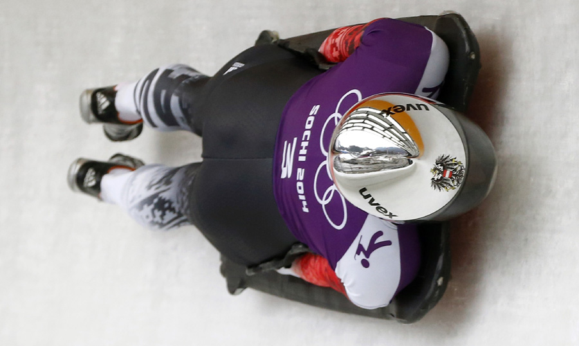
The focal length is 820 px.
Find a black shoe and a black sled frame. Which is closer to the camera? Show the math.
Black shoe: at (95, 172), depth ≈ 217.6 cm
Black sled frame: at (429, 231), depth ≈ 160.6 cm
Depths: 160.6 < 217.6
Closer to the camera: black sled frame
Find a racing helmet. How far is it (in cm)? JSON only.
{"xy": [411, 159], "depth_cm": 126.0}
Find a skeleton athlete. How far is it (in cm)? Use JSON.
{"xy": [269, 155], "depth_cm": 164.1}
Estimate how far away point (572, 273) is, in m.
1.476
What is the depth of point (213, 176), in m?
1.731
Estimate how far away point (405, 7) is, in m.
1.817
